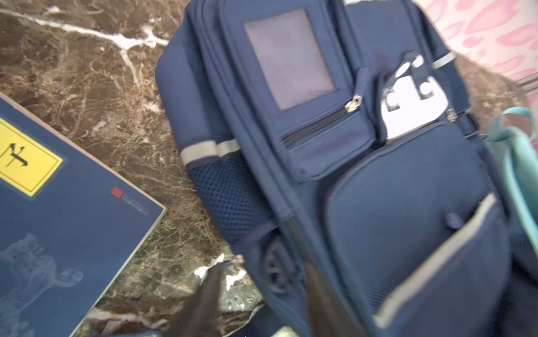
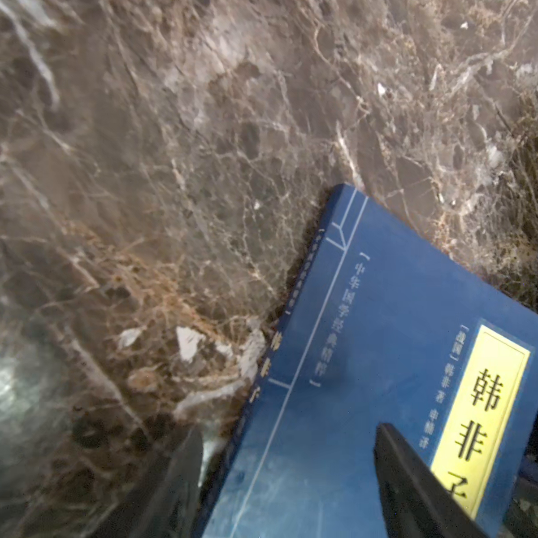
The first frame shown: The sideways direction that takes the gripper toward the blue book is left.
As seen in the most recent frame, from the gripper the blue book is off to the right.
